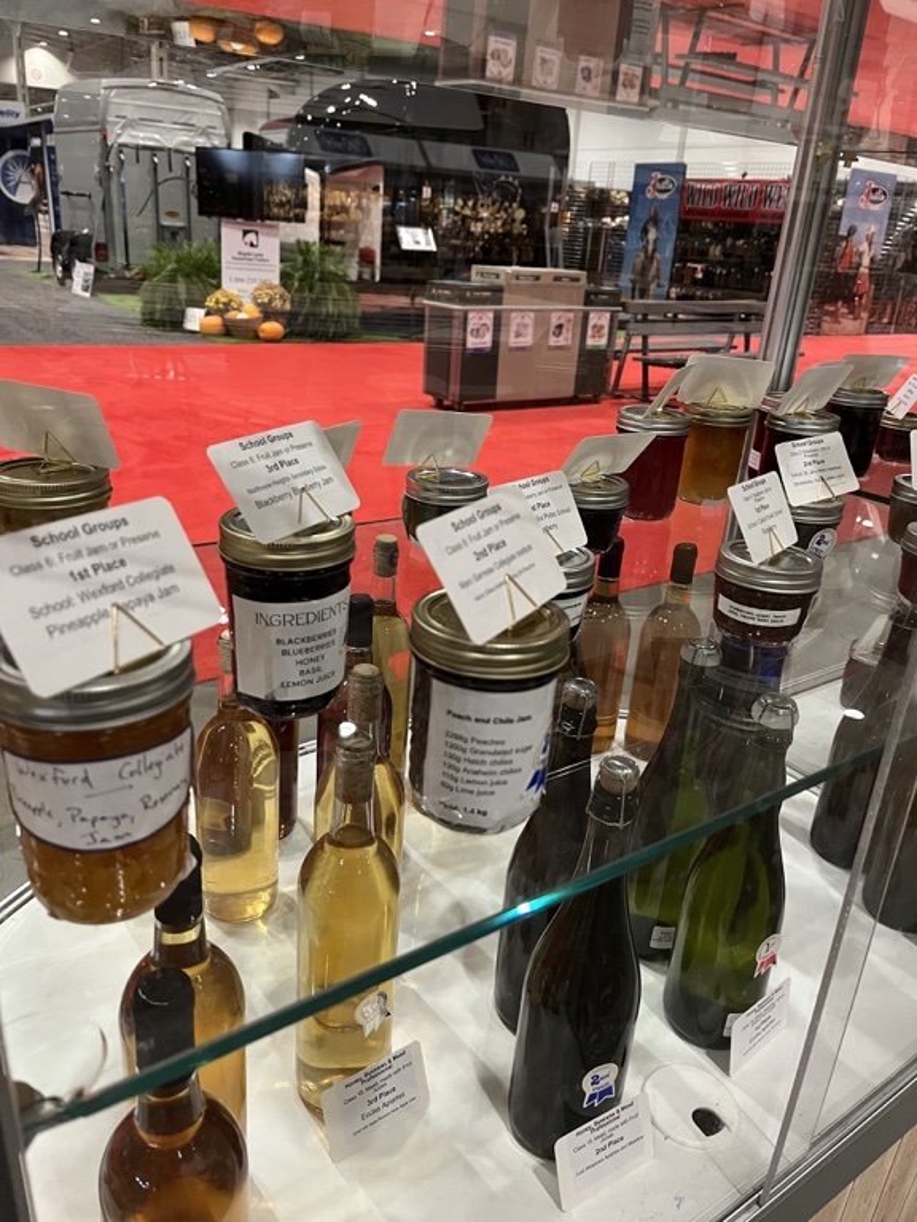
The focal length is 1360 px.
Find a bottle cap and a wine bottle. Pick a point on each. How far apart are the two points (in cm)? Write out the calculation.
Bottle cap: pixel (163, 1015), depth ≈ 69.2 cm
Wine bottle: pixel (580, 988), depth ≈ 97.0 cm
Gap across the image ≈ 24.5 cm
Depth gap = 97.0 - 69.2 = 27.8 cm
Distance = √(gap across the image² + depth gap²) = √(24.5² + 27.8²) = 37.1 cm
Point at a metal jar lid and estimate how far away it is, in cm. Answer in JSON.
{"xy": [495, 654], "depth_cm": 72.4}
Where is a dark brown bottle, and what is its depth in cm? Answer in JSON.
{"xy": [548, 842], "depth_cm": 88.2}
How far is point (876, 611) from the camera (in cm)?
121.7
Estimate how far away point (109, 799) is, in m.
0.630
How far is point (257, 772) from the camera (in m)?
1.034
